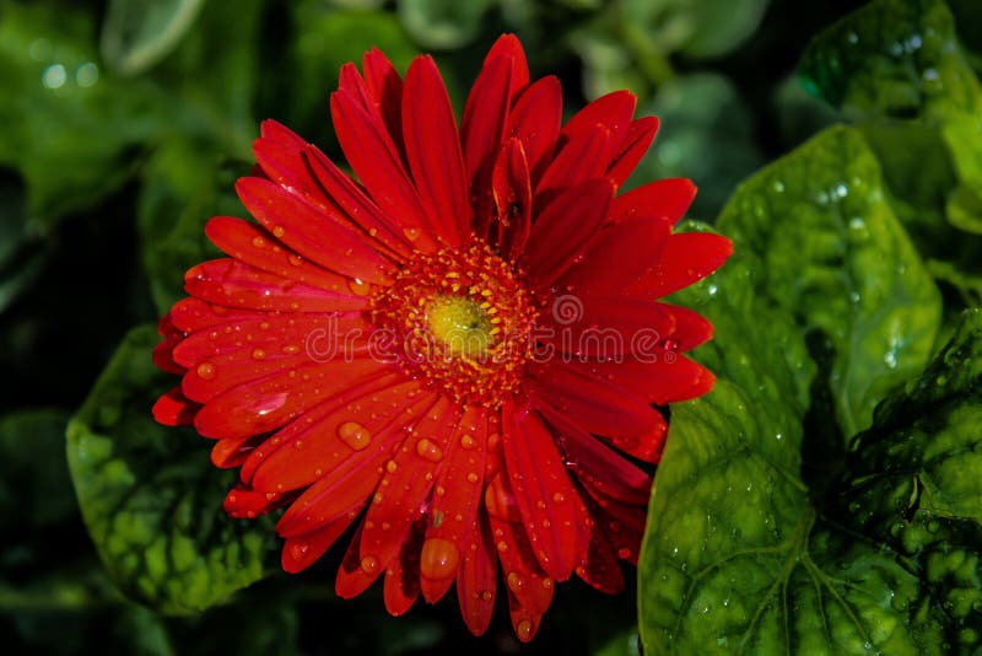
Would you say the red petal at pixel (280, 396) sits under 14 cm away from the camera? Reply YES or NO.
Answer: NO
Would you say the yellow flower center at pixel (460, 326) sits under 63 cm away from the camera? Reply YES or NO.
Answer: YES
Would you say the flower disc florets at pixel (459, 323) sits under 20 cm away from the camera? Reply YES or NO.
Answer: NO
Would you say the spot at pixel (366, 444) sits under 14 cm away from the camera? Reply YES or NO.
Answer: NO
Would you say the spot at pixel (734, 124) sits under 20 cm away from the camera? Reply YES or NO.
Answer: NO
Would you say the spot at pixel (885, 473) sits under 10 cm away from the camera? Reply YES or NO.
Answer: NO
